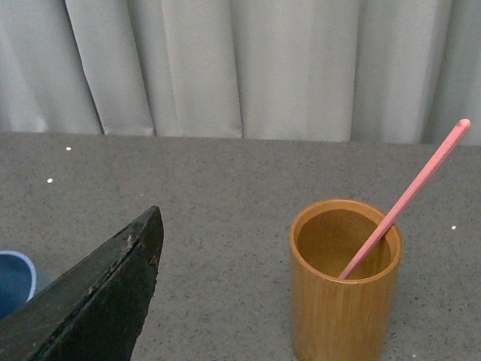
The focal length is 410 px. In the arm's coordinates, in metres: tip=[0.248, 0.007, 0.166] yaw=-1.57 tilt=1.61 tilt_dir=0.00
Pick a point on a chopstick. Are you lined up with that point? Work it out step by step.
Chopstick: at (406, 196)
Spot straight below the gripper: below the image
Gap right in the image ≈ 0.073 m
Gap up in the image ≈ 0.159 m
Image right, in the arm's axes = (cos(yaw), sin(yaw)) = (cos(-1.57), sin(-1.57)) = (0.001, -1.000)
Image up, in the arm's axes = (-sin(yaw), cos(yaw)) = (1.000, 0.001)
Move = gap right × image right + gap up × image up = 0.073 × (0.001, -1.000) + 0.159 × (1.000, 0.001) = (0.159, -0.073) m
Target = tip + move = (0.248, 0.007) + (0.159, -0.073) = (0.407, -0.066) m
Distance to move = √(0.159² + (-0.073)²) = 0.175 m
Lined up (within 0.02 m)? 0.175 ≥ 0.02, so no
